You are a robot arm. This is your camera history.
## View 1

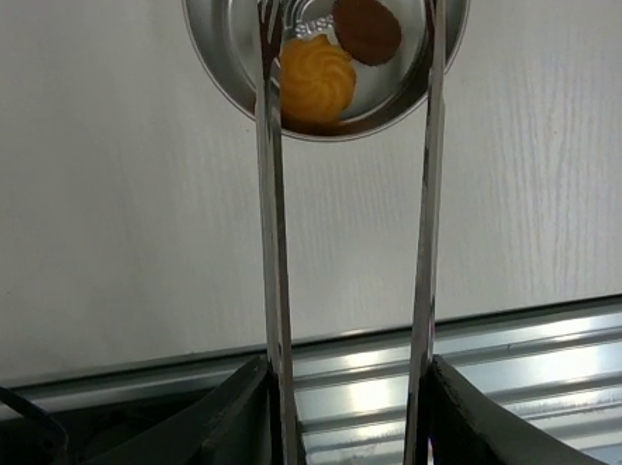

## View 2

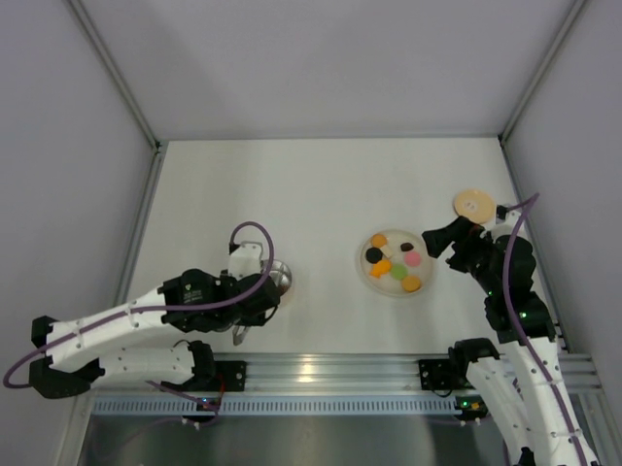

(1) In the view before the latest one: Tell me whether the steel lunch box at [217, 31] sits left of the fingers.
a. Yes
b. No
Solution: a
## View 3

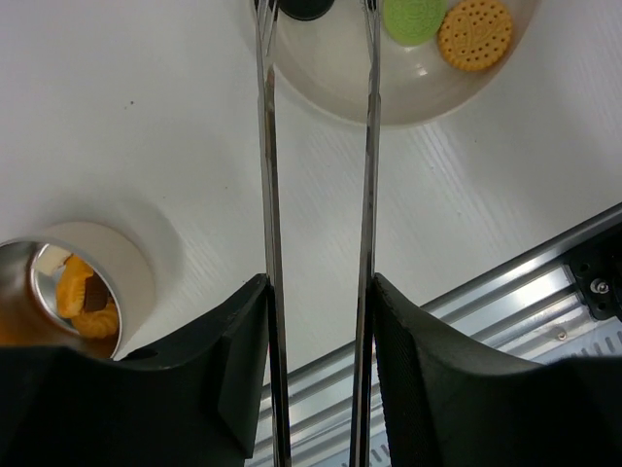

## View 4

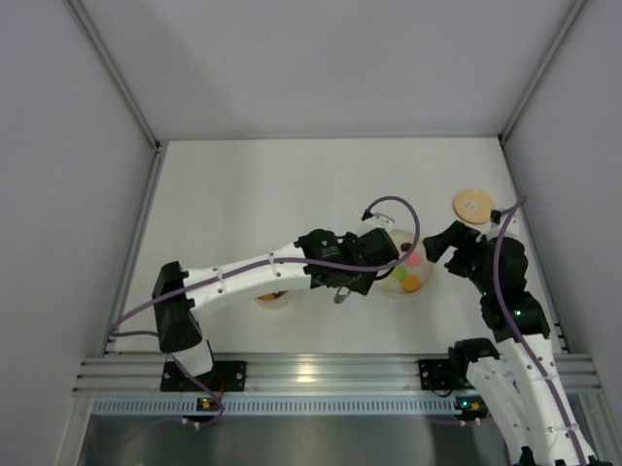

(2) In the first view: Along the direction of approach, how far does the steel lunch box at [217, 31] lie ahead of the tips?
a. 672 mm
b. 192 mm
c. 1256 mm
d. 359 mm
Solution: b
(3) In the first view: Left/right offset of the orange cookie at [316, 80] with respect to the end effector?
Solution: Left 16 mm
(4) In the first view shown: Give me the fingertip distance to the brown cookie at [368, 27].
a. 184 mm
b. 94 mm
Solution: a
